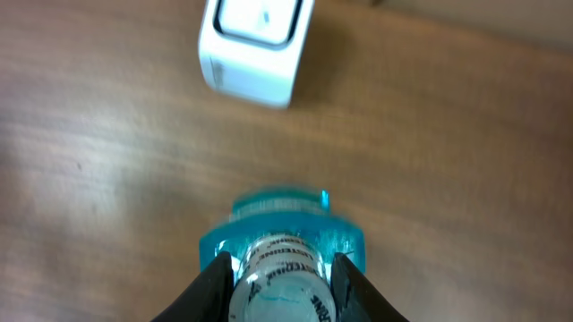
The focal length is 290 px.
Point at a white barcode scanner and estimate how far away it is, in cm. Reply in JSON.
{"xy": [253, 29], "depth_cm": 24.6}
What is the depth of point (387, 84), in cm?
31.5
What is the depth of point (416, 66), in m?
0.32
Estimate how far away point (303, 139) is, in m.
0.30
